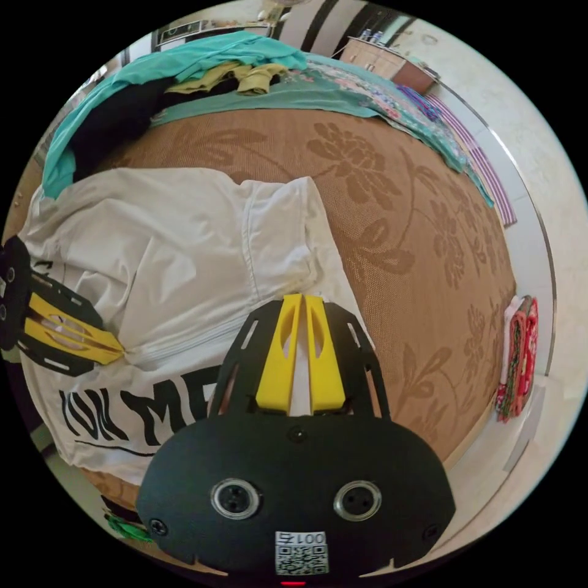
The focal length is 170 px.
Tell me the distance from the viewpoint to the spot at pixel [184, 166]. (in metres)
It's about 0.202 m away.
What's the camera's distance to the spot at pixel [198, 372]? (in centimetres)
The spot at pixel [198, 372] sits about 17.3 cm away.
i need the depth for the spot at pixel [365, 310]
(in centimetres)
About 25.5 cm.
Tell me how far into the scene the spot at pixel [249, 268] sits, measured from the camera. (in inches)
Estimated at 7.8 in.
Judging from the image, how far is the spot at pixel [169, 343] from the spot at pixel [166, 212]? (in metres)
0.168 m or so.
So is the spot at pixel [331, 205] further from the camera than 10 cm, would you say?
Yes
